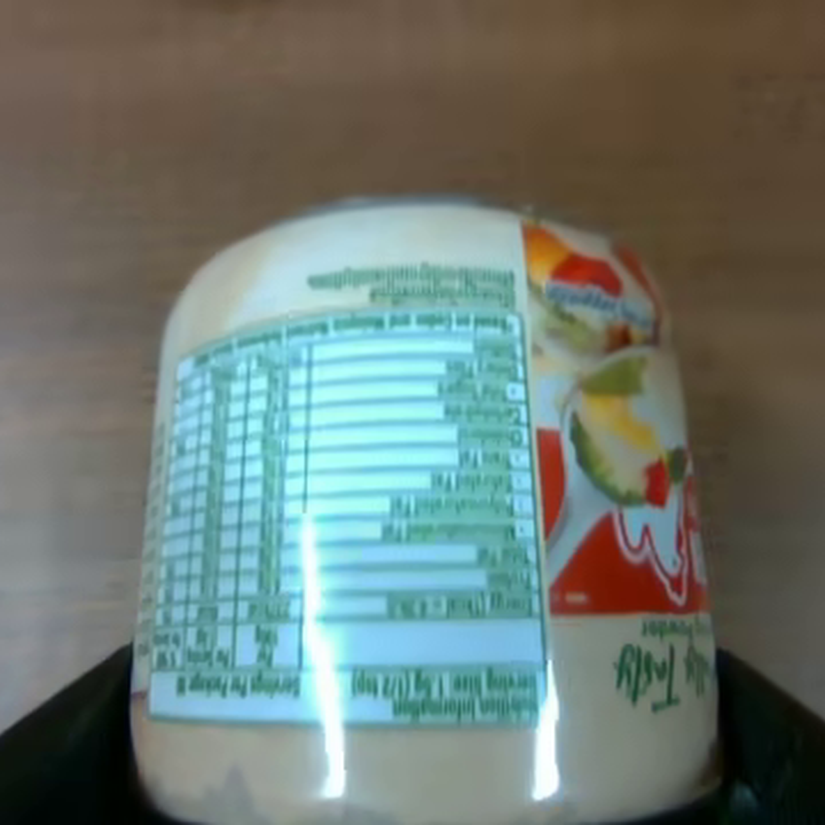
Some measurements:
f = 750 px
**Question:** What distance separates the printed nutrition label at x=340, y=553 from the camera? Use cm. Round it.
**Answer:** It's roughly 7cm from the lens.

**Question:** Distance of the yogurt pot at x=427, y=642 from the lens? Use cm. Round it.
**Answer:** 7cm.

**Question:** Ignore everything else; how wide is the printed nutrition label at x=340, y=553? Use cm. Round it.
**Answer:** Something like 4cm.

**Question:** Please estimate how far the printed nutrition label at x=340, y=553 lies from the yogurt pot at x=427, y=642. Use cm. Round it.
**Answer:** Roughly 1cm.

